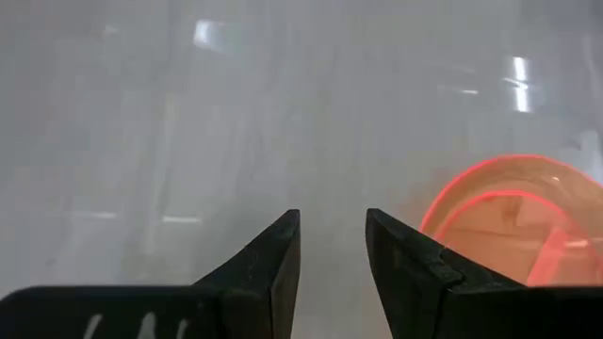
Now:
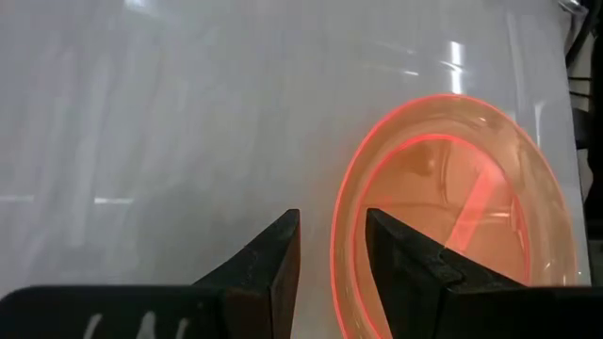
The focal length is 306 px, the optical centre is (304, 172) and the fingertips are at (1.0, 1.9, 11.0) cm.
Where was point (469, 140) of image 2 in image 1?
[545, 198]
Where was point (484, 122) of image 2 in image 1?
[558, 182]
